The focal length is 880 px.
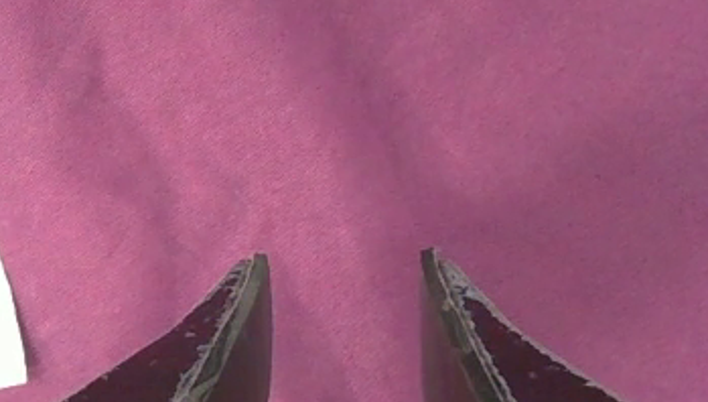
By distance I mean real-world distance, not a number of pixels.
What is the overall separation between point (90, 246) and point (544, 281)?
11.8 cm

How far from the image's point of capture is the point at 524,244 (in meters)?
0.232

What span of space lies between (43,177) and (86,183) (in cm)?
1.0

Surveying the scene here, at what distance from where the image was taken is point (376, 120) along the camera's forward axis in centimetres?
22.0

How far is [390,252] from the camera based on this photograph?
22.8cm

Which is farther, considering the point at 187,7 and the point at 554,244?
the point at 554,244

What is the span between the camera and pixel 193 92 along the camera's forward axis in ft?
0.695

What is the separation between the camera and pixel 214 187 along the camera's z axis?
0.218 meters

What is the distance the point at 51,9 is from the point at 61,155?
0.035 meters

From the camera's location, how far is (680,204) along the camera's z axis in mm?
235

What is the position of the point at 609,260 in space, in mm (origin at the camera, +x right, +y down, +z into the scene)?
(69, 16, 236)

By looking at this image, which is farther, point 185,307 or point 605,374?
point 605,374

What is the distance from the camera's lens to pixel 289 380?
232mm

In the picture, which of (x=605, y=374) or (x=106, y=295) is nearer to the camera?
(x=106, y=295)

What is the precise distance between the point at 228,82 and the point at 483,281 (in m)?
0.084

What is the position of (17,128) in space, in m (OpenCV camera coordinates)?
(-0.080, -0.017, 0.208)

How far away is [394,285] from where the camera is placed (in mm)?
230

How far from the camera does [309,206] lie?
222 millimetres

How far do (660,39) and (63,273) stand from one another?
162 mm

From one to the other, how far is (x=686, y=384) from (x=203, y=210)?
0.143 metres

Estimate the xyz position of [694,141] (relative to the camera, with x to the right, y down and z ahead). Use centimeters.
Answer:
(9.1, -1.6, 23.2)
